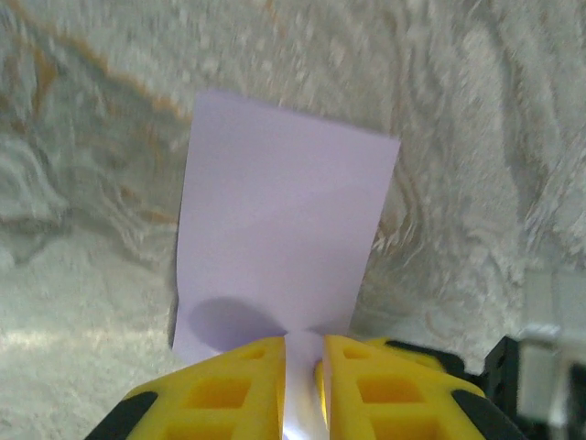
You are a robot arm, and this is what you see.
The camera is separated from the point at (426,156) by 200 millimetres.
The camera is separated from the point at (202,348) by 151 millimetres.
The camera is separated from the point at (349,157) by 170 millimetres.
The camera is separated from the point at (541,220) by 305 millimetres.
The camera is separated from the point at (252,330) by 163 millimetres.
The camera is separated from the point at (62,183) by 109 millimetres.
